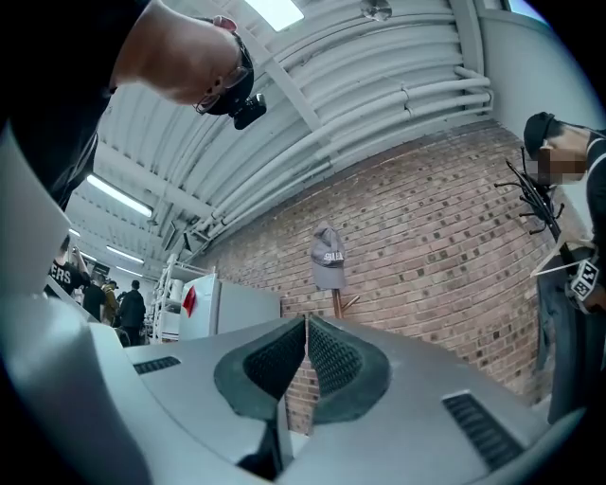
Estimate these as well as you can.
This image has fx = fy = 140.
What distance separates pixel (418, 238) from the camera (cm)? 72.9 centimeters
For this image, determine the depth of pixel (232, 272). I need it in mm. 1701 millimeters
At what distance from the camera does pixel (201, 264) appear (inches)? 99.4 inches
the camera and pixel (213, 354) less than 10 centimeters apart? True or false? true
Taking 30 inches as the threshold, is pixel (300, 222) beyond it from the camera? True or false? true
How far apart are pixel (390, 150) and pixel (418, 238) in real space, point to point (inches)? 36.5 inches
